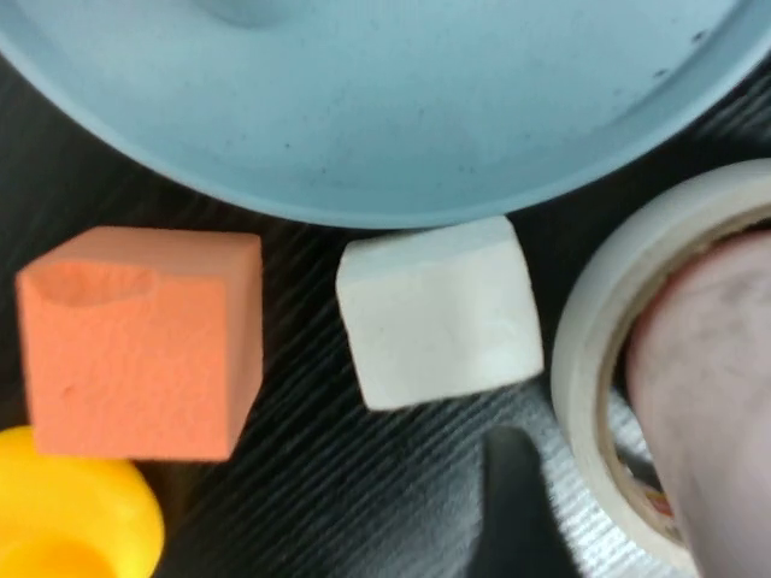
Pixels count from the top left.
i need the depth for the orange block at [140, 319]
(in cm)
approx. 12.8 cm
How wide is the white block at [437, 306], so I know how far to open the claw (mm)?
approx. 34 mm
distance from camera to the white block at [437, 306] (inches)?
approx. 5.4 in
